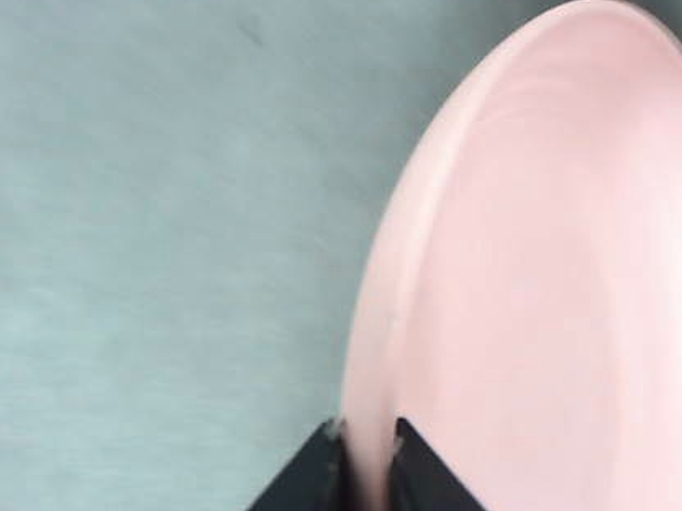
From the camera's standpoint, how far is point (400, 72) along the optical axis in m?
0.368

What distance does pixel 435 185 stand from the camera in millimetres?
134

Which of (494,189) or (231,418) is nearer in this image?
(494,189)

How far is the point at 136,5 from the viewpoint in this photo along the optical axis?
1.322 ft

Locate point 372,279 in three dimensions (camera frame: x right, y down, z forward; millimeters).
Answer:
(6, 4, 132)

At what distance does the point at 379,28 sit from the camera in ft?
1.222

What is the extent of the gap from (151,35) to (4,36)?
3.42 inches

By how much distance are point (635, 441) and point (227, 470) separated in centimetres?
20.1

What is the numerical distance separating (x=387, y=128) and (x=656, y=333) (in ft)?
0.567

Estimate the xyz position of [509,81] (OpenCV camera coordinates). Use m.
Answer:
(0.039, -0.040, 0.171)

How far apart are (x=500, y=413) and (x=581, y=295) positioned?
5.5cm

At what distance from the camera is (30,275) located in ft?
1.302

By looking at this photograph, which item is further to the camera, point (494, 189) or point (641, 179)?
point (641, 179)

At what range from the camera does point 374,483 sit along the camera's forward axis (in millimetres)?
106

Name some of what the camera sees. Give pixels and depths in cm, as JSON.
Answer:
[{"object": "pink plate", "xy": [584, 348], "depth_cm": 21.9}]

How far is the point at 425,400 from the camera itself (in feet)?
0.504

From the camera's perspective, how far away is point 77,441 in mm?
380
